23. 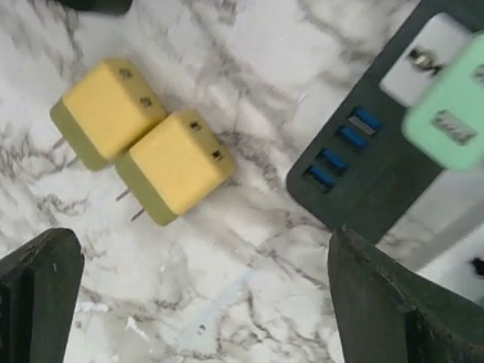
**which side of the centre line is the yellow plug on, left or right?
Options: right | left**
left

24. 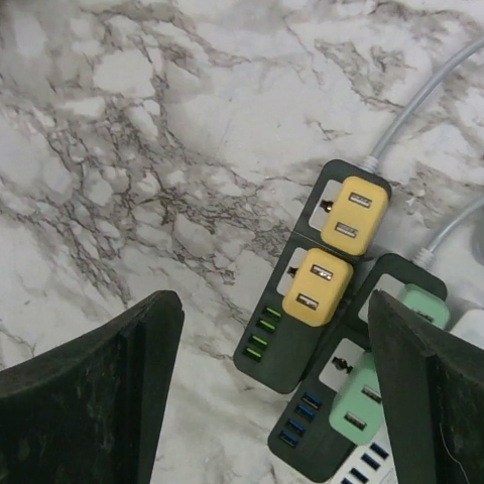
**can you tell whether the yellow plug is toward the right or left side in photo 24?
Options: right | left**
right

